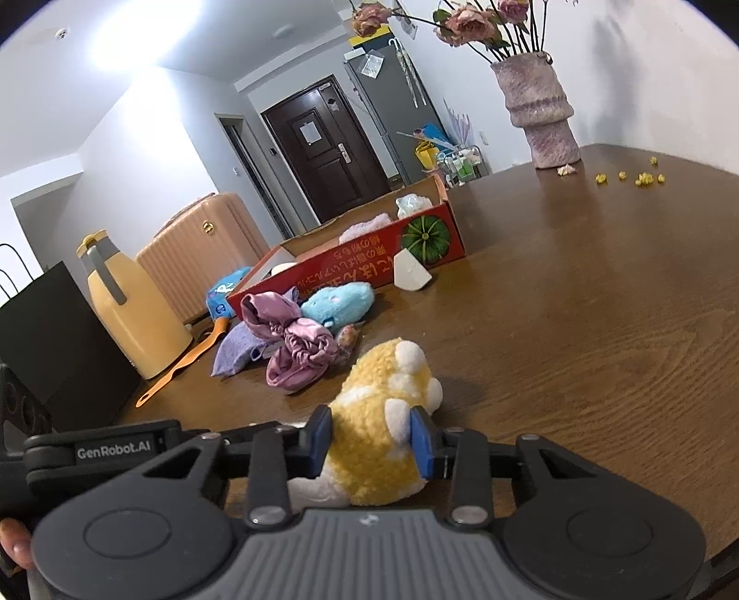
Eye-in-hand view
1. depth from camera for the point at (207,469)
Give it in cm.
The point at (207,469) sits about 6.7 cm away.
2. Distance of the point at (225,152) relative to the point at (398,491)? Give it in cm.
Somewhere around 364.3 cm.
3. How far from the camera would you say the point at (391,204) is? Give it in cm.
Around 58.2 cm.
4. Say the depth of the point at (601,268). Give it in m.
It's 0.249 m away.
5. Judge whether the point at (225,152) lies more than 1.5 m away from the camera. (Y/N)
Y
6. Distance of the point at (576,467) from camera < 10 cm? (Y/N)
Y
